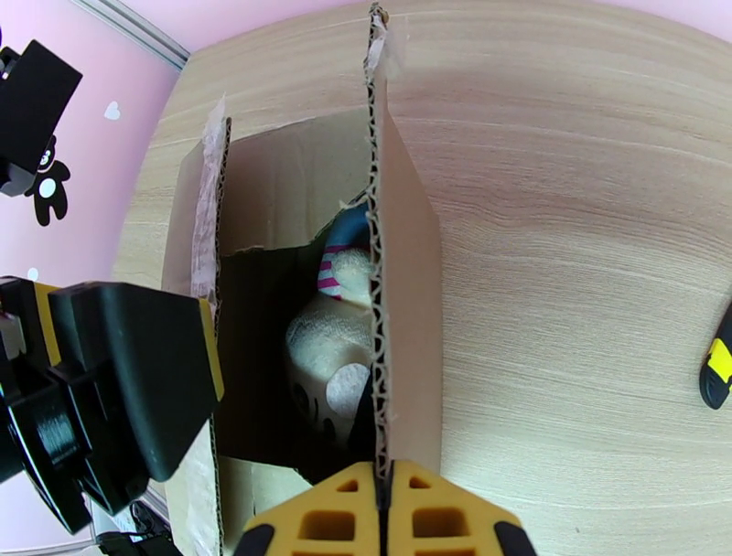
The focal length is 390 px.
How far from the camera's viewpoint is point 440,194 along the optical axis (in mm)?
321

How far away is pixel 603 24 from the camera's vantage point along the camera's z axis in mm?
280

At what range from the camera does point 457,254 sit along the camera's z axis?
0.308 metres

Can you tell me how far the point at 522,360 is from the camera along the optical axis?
0.903ft

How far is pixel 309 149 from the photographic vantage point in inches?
6.90

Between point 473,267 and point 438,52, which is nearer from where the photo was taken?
point 473,267

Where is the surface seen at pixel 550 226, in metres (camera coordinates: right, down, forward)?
(0.138, -0.048, 0.283)

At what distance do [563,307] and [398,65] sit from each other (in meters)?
0.295

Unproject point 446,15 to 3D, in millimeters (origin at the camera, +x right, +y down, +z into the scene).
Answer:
(79, -313, 352)

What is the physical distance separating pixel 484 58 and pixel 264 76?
285 mm

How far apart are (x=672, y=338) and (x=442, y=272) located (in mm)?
203

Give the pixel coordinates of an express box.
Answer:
[411,274]

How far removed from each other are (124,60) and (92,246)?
0.338 metres

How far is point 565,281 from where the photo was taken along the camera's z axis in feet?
0.893

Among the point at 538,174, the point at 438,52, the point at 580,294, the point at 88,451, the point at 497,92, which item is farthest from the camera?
the point at 438,52

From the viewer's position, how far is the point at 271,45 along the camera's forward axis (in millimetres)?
449

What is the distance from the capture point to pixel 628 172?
261 mm

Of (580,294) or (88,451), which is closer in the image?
(88,451)
